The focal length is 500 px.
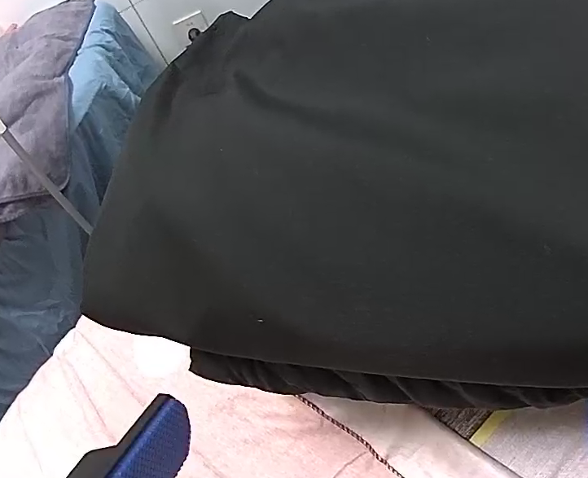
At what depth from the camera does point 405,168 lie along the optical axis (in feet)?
0.594

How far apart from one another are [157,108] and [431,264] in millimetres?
202

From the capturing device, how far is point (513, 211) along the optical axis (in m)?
0.158

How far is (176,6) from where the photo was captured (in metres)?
1.197

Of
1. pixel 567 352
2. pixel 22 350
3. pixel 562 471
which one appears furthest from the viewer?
pixel 22 350

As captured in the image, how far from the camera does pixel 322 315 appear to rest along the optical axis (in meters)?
0.180

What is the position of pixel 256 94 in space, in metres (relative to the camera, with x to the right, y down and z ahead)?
(-0.021, -0.074, 0.249)

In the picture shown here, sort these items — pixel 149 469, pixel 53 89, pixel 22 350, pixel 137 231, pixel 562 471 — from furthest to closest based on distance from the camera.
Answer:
1. pixel 22 350
2. pixel 53 89
3. pixel 562 471
4. pixel 137 231
5. pixel 149 469

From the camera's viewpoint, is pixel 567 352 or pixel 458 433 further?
pixel 458 433

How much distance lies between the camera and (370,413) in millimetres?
365

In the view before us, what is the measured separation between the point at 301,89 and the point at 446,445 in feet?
0.865

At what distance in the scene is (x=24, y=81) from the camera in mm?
756

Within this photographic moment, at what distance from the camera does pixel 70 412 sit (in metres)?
0.486

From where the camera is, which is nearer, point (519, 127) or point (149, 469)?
point (149, 469)

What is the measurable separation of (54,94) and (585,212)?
802 mm

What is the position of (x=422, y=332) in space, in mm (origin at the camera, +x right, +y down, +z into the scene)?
(44, 33, 167)

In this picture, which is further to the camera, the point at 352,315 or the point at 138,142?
the point at 138,142

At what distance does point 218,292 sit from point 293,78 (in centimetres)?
11.4

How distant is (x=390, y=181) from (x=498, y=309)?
61 millimetres

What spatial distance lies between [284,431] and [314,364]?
0.224 m

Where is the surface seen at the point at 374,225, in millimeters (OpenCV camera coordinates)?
(29, -5, 178)

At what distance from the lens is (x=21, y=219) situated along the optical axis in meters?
0.755

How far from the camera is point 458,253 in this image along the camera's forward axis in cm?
16.3
